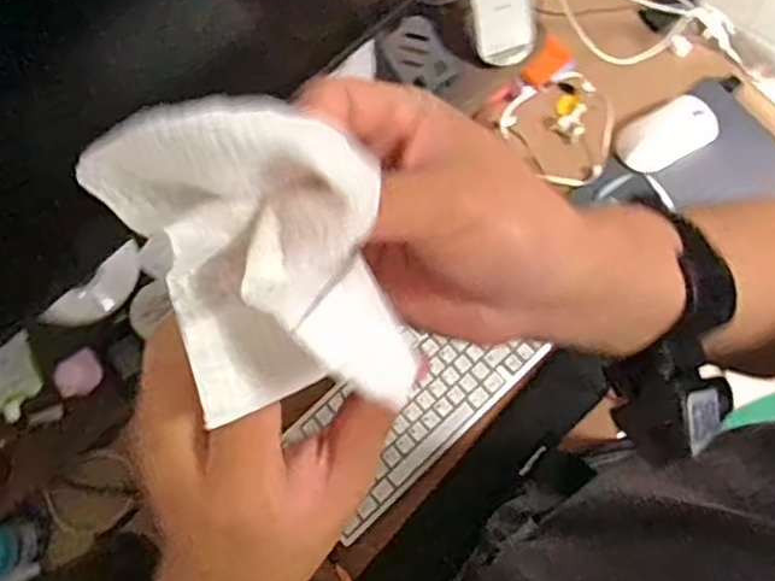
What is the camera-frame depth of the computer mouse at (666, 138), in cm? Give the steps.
Edge pixels: (619, 161), (712, 110)
Actual span across the line of sight ≈ 12.6 cm
Apparent span = √((712 − 619)² + (161 − 110)²) = 106 px
Focal length ≈ 700 px
Distance = focal length × actual span / apparent span = 700 × 12.6 / 106 = 83.2 cm
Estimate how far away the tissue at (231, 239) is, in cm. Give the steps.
Edge pixels: (74, 174), (381, 174)
Actual span across the line of sight ≈ 8.9 cm
Apparent span = 381 − 74 = 307 px
Distance = focal length × actual span / apparent span = 700 × 8.9 / 307 = 20.3 cm
